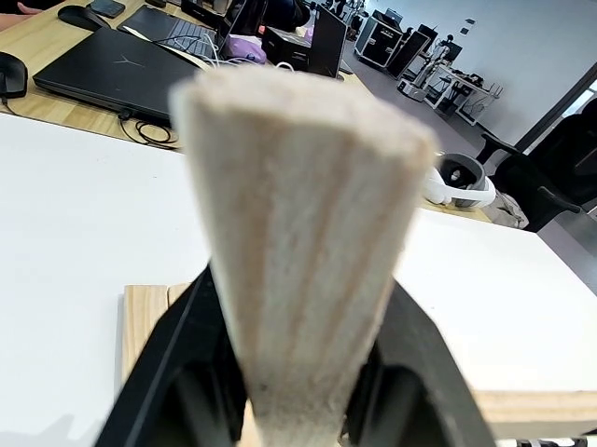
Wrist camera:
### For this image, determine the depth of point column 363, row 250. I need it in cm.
Around 4.6 cm

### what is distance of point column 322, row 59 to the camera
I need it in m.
Around 0.829 m

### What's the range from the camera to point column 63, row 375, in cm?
Around 21.2 cm

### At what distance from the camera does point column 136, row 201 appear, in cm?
Around 35.4 cm

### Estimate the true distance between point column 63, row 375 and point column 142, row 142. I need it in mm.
Around 343 mm

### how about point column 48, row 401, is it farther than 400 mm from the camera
No

